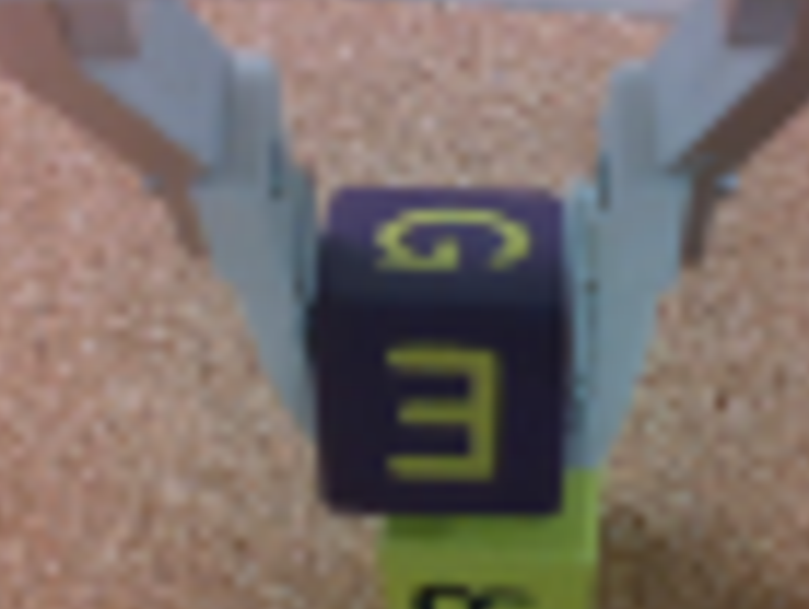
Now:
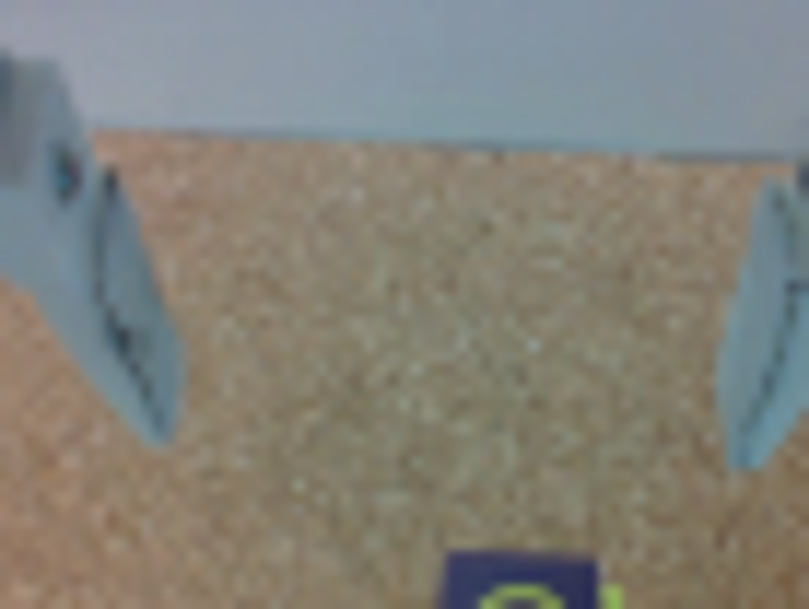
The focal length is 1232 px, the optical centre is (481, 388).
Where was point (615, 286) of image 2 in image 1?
[580, 137]
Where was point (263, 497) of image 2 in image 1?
[108, 340]
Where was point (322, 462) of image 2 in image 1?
[193, 304]
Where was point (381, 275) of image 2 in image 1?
[286, 118]
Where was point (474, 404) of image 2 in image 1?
hidden
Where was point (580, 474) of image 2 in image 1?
hidden
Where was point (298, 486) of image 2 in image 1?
[158, 329]
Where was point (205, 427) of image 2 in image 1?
[38, 263]
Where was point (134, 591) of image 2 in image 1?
out of view
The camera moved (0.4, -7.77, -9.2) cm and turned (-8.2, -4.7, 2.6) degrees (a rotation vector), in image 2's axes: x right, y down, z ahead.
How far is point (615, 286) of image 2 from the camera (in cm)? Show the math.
Same point in image 1: (580, 137)
Lens distortion: small
Corrected for the turn = (580, 137) rotated by (8.2, 4.7, -2.6) degrees = (673, -64)
Parallax in y = -64 − 286 = -350 px
Pixels from centre = -64 − 388 = -452 px
Depth = (focal length × move down − pixels from centre × move ahead) / parallax = (1232 × (-7.77) − (-452) × (-9.2)) / (-350) = (-9572.64 − 4158.4) / (-350) = -13731.04 / (-350) = 39.2 cm
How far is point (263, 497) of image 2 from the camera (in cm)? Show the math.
Same point in image 1: (108, 340)
Lens distortion: small
Corrected for the turn = (108, 340) rotated by (8.2, 4.7, -2.6) degrees = (206, 179)
Parallax in y = 179 − 497 = -318 px
Pixels from centre = 179 − 388 = -209 px
Depth = (focal length × move down − pixels from centre × move ahead) / parallax = (1232 × (-7.77) − (-209) × (-9.2)) / (-318) = (-9572.64 − 1922.8) / (-318) = -11495.44 / (-318) = 36.1 cm
